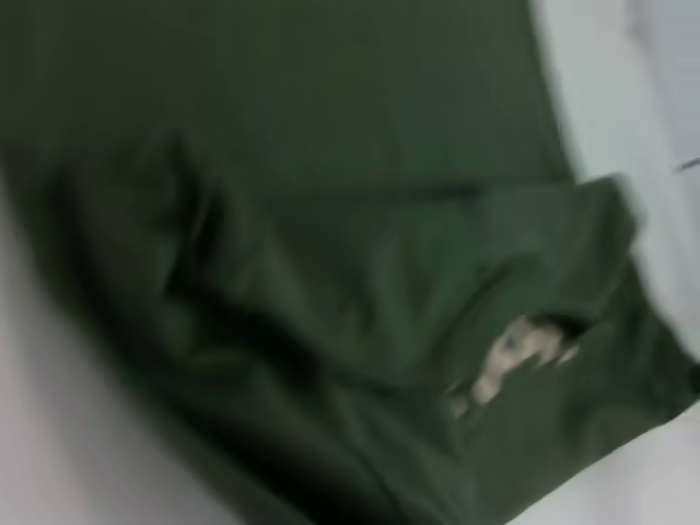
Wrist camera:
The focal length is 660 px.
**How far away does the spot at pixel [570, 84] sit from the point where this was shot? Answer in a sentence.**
Measured from the camera, the spot at pixel [570, 84] is 63.2 cm away.

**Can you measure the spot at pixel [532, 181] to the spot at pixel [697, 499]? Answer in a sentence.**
The vector from the spot at pixel [532, 181] to the spot at pixel [697, 499] has a length of 30.5 cm.

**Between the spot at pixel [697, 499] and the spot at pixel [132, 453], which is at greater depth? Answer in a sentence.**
Given the spot at pixel [697, 499] and the spot at pixel [132, 453], the farther one from the lens is the spot at pixel [697, 499].

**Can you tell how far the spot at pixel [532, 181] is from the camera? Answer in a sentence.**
Looking through the camera, the spot at pixel [532, 181] is about 50.2 cm away.

